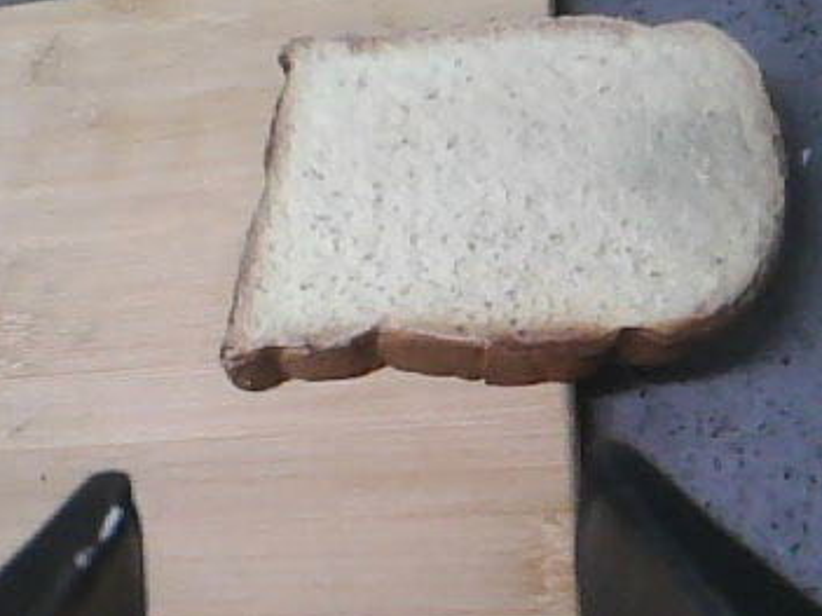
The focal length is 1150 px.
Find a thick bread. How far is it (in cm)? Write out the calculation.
Location: (528, 202)
Opposite edges: (258, 206), (782, 197)
Apparent size = √((782 − 258)² + (206 − 197)²) = 524 px
Actual size ≈ 13.4 cm
Distance = focal length × actual size ÷ apparent size = 1150 × 13.4 ÷ 524 = 29.4 cm
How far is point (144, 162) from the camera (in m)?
0.36
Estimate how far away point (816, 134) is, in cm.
32.4
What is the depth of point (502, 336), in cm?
27.5
